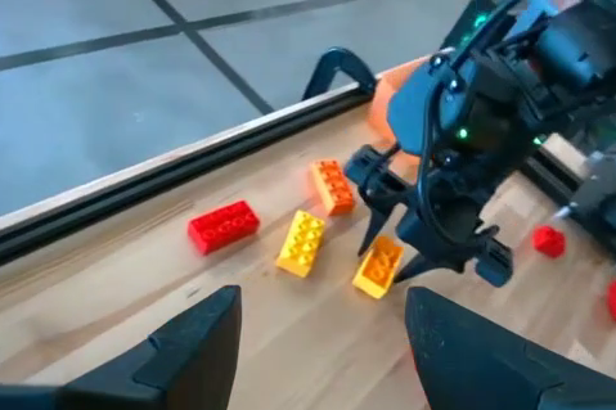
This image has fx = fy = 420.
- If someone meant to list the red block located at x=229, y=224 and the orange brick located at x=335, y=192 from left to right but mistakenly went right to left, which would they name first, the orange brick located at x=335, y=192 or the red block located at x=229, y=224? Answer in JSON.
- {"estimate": "the orange brick"}
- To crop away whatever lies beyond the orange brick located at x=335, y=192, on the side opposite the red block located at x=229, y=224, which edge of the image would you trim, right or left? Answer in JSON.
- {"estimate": "right"}
